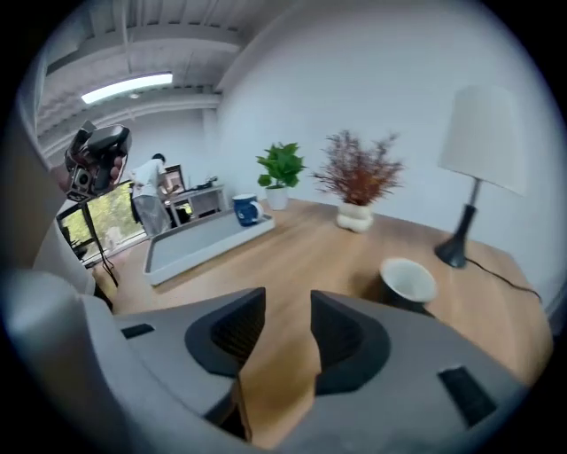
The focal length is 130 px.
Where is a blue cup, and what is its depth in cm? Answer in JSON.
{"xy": [246, 208], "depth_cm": 38.2}
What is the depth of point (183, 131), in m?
2.191
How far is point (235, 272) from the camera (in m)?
0.256
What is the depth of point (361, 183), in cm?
28.8
